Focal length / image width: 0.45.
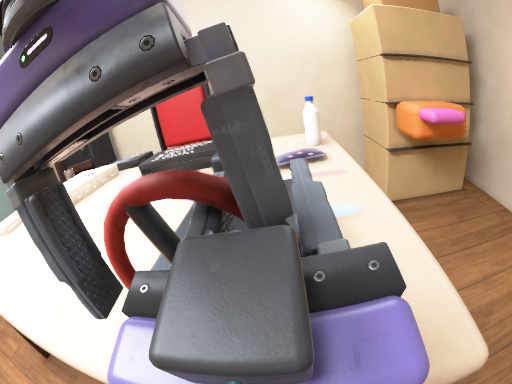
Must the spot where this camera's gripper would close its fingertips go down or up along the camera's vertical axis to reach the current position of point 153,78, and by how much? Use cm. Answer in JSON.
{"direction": "up", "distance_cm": 2.4}

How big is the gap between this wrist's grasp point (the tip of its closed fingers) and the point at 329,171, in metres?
0.481

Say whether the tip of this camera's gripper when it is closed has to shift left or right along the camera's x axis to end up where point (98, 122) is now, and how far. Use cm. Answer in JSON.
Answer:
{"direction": "left", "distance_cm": 6.5}

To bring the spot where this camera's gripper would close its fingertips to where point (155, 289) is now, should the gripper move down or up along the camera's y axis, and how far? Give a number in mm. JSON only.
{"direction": "down", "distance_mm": 41}

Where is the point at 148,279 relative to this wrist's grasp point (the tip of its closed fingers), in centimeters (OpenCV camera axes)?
(-4.3, 3.9, -8.3)

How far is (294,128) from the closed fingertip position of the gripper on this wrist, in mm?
2172

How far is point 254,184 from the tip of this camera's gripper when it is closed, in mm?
86

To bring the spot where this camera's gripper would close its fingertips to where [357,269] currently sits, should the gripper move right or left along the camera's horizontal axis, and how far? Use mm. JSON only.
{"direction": "right", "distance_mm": 28}

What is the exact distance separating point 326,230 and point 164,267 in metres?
0.188

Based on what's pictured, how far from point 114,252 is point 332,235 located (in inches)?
5.66

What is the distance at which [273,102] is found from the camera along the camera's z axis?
2112 mm

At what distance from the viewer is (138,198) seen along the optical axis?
0.380 feet

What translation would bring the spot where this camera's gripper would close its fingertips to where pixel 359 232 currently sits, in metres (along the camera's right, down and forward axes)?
(0.166, 0.073, 0.190)

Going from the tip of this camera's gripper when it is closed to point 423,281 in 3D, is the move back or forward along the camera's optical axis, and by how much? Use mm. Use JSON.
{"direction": "forward", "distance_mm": 67}

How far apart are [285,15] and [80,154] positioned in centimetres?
253.5

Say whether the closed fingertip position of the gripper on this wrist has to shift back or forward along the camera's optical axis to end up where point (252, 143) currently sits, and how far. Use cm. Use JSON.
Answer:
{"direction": "back", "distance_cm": 9.1}

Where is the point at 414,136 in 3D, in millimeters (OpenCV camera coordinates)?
(1010, -354, 1202)

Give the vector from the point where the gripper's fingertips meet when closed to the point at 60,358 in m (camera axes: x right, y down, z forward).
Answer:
(-0.293, 0.253, 0.030)

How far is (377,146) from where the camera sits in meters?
1.701

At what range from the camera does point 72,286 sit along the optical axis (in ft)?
0.278
